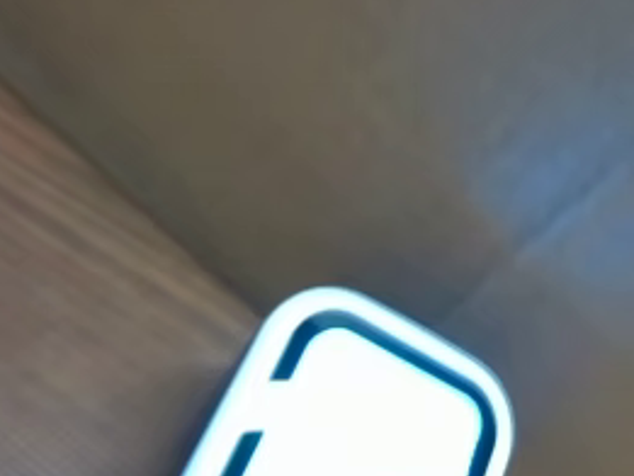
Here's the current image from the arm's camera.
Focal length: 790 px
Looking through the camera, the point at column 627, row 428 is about 272 millimeters away.
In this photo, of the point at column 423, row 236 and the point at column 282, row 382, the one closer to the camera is the point at column 282, row 382.
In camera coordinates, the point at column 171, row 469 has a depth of 287 millimeters.
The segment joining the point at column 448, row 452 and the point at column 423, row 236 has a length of 81 millimeters.
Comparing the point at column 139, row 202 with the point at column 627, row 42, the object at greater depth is the point at column 139, row 202.
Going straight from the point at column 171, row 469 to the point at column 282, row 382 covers 84 millimeters.
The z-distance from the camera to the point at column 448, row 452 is 231 millimeters.
